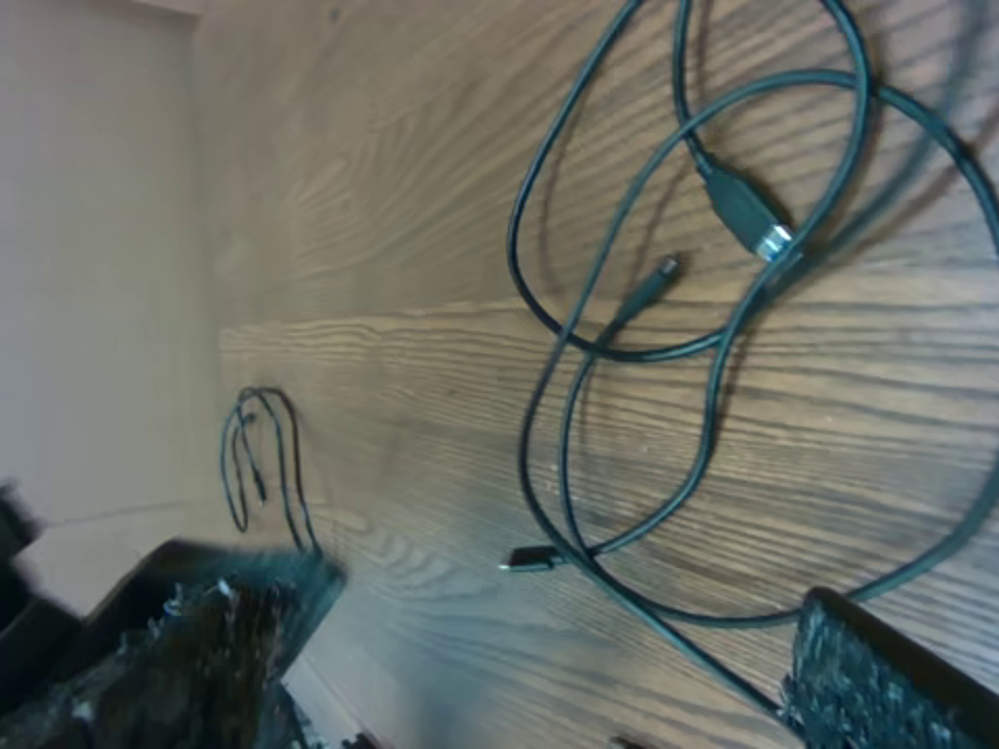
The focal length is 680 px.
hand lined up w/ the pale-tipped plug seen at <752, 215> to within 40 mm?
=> No.
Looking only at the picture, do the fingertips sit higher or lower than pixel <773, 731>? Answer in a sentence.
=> The fingertips are higher in the picture.
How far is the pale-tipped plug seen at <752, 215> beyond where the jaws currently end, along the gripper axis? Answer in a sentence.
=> Along where the gripper points, the separation between its tips and the pale-tipped plug seen at <752, 215> is 15.6 cm.
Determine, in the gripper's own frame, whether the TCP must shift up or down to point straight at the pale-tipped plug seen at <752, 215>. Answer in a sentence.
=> In gripper coordinates, the vertical direction toward the pale-tipped plug seen at <752, 215> is up.
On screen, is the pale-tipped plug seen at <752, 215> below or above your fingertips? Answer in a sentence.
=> In the picture, the pale-tipped plug seen at <752, 215> is above the fingertips.
